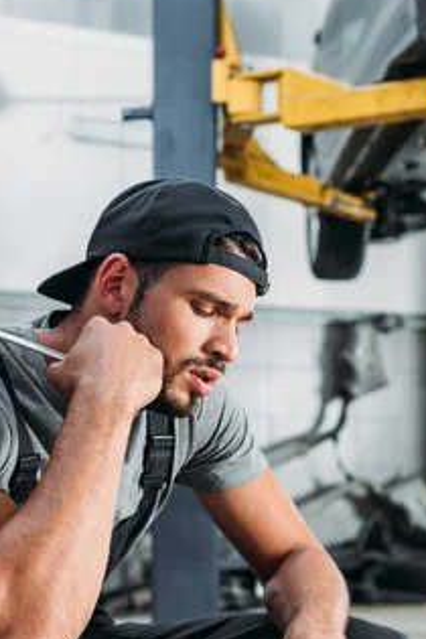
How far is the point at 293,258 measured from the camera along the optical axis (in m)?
6.84

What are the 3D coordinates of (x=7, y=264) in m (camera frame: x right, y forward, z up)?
(-1.09, 6.02, 0.29)

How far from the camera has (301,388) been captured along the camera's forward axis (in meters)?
6.86

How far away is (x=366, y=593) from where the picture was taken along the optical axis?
5.57 m

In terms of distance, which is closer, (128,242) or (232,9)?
(128,242)

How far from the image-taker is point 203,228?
4.48 ft

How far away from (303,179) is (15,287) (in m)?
2.38

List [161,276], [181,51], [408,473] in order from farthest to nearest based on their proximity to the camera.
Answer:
[408,473] > [181,51] > [161,276]

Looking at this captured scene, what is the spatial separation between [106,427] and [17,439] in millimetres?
166

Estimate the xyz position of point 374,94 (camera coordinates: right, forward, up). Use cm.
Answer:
(45, 316, 62)

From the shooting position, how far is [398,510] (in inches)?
259

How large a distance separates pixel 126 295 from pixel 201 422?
26 cm

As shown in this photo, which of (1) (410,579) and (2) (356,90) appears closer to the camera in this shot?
(2) (356,90)

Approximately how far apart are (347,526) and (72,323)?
5.30 m

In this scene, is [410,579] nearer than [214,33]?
No

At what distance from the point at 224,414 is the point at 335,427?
5.29m

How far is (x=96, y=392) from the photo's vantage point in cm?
124

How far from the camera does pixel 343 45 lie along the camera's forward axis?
3938mm

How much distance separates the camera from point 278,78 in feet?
10.4

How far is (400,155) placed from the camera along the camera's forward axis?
3.96m

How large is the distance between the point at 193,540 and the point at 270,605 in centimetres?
141

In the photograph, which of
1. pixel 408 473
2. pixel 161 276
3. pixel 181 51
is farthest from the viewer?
pixel 408 473

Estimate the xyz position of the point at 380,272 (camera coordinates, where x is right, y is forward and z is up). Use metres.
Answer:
(1.06, 7.20, 0.29)
